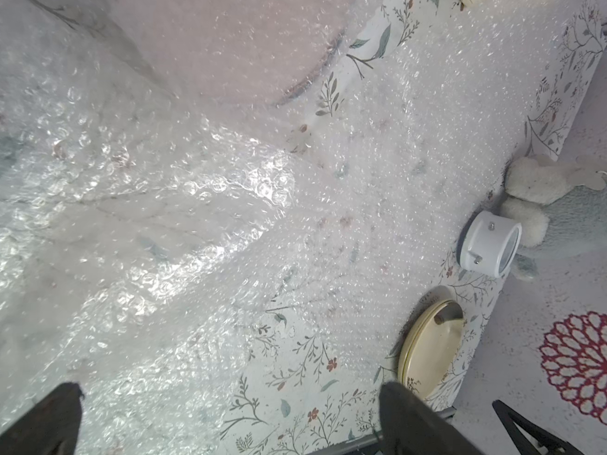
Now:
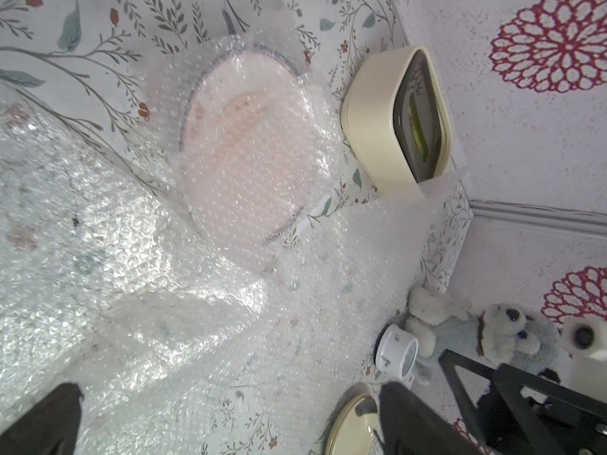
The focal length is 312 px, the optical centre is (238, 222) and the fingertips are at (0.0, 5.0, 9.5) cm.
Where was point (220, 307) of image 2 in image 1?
[221, 205]
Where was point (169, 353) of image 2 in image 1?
[150, 279]
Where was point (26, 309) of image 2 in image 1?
out of view
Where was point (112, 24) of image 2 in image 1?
out of view
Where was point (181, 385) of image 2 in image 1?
[189, 317]
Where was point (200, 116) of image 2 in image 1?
out of view
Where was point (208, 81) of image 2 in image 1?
out of view
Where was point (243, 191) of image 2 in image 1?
[231, 3]
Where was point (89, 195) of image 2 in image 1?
out of view
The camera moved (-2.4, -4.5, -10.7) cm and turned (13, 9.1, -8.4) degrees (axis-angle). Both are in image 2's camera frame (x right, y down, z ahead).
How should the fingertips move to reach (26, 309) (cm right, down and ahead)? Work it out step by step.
Match in image 1: out of view, so can't triangulate
Estimated depth ≈ 21.8 cm
Right of the camera ≈ -14.7 cm
Down from the camera ≈ 5.7 cm
Offset = (right, down, depth) - fingertips = (-14.7, 5.7, 21.8) - (0.0, 5.0, 9.5) = (-14.7, 0.7, 12.3) cm
Between the fingers? no
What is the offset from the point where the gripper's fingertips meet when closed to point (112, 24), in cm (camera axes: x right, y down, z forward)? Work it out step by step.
Match in image 1: out of view, so can't triangulate
Estimated depth ≈ 22.2 cm
Right of the camera ≈ -8.9 cm
Down from the camera ≈ -13.2 cm
Offset = (right, down, depth) - fingertips = (-8.9, -13.2, 22.2) - (0.0, 5.0, 9.5) = (-8.9, -18.2, 12.7) cm
Between the fingers? no
